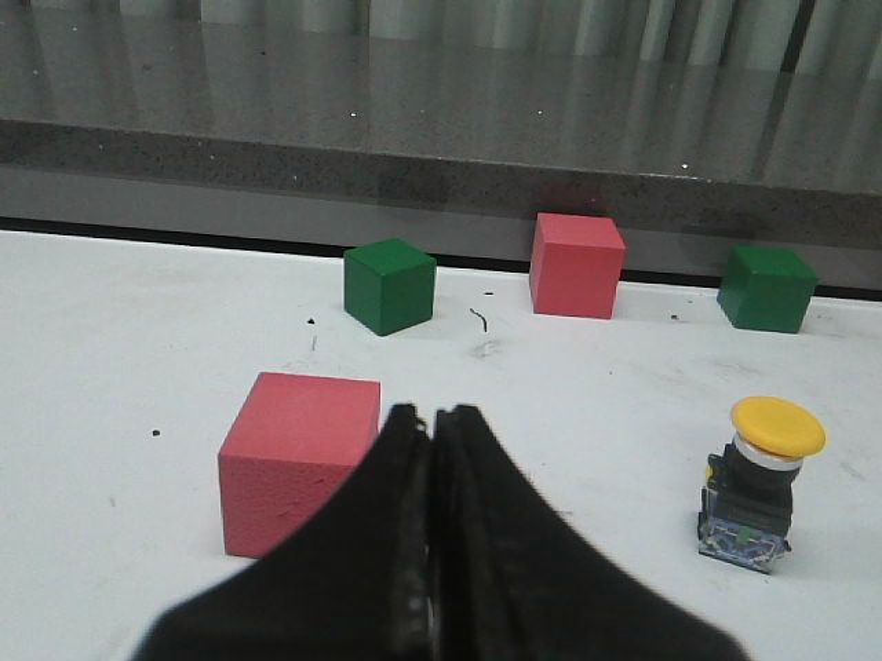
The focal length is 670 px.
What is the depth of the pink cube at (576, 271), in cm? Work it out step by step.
Physical size ≈ 7.9 cm
Edge pixels: (573, 316), (580, 217)
Apparent size = √((580 − 573)² + (316 − 217)²) = 99 px
Depth = focal length × physical size / apparent size = 670 × 7.9 / 99 = 53.5 cm
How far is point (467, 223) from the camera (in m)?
0.570
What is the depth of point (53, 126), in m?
0.545
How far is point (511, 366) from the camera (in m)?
0.454
